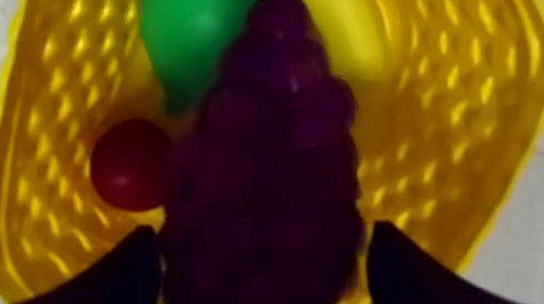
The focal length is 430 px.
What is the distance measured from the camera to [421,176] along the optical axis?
194 mm

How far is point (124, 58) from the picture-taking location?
0.183 metres

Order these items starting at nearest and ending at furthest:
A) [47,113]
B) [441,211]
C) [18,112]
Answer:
[18,112]
[47,113]
[441,211]

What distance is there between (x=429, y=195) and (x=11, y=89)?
0.175 metres

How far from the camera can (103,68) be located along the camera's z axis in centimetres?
17.3

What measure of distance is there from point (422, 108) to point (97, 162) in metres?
0.159

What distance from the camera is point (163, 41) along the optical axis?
0.521ft

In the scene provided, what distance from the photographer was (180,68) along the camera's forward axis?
0.534 feet

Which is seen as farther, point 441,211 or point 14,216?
point 441,211

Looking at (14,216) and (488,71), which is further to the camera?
(488,71)

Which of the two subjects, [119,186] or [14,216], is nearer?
[14,216]

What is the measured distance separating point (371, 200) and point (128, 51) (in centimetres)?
14.2

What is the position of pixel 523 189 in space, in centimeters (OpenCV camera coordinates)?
(18.0, 2.7, 26.6)

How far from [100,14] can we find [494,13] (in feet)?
0.510

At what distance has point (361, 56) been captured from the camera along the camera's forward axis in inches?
7.64

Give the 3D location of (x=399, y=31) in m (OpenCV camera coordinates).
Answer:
(0.063, -0.059, 0.197)

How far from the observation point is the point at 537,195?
270 millimetres

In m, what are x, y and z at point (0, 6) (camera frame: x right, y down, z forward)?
(-0.153, -0.081, 0.195)

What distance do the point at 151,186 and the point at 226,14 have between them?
8.8 centimetres

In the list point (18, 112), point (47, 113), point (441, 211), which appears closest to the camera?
point (18, 112)

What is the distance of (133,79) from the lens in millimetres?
195

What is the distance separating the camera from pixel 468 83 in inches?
6.94
